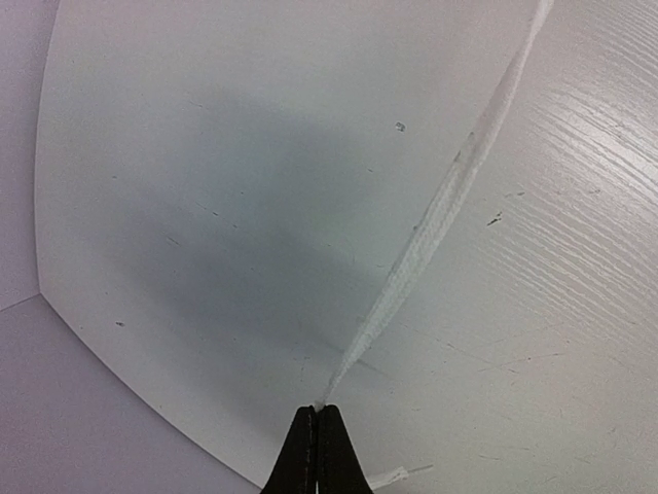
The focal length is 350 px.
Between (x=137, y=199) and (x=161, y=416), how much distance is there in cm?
23.8

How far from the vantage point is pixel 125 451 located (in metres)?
0.273

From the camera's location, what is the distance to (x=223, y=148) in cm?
19.7

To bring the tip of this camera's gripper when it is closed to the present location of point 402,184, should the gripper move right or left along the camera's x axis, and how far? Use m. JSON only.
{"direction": "right", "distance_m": 0.040}

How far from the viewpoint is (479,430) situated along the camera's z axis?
0.179m

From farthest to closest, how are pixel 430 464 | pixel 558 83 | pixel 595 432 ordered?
pixel 430 464, pixel 595 432, pixel 558 83

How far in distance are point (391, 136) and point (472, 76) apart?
0.048m

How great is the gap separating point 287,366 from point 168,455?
0.201m

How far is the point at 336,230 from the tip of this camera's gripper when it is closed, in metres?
0.107

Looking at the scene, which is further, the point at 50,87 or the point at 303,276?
the point at 50,87

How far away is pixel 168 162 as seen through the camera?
217 millimetres

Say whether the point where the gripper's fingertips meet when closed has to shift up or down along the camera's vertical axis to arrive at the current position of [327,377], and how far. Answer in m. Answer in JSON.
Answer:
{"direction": "down", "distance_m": 0.034}

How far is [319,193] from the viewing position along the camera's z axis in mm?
181

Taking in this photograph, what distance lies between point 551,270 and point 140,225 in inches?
10.64

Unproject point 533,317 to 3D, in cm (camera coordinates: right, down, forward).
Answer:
(10.8, 3.8, 15.2)

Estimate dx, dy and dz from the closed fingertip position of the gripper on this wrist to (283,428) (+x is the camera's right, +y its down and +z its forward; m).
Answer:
(-0.027, 0.092, 0.151)

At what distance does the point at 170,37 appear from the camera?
0.629 ft

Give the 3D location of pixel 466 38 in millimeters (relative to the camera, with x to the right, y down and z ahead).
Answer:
(67, -92, 131)

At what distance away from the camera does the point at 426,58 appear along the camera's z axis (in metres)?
0.141

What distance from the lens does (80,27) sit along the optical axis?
22.6 centimetres

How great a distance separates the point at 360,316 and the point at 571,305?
11.4cm

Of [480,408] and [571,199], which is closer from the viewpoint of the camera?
[571,199]

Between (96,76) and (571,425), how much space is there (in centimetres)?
42.7

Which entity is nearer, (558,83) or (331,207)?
(558,83)

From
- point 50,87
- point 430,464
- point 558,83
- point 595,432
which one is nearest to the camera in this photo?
point 558,83

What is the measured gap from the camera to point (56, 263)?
1.088ft

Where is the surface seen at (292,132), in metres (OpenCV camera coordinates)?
(-0.014, -0.057, 0.177)
